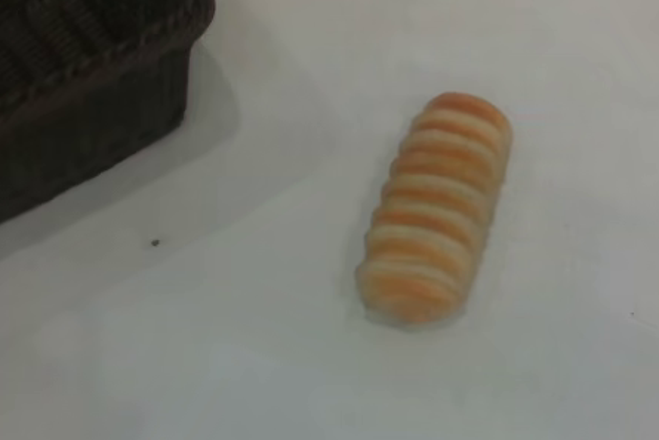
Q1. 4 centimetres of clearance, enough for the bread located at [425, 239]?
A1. No

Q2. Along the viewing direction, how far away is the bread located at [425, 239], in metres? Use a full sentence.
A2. The distance from the camera to the bread located at [425, 239] is 0.479 metres.

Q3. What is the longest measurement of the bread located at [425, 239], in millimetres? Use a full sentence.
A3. The span of the bread located at [425, 239] along its longest direction is 135 millimetres.

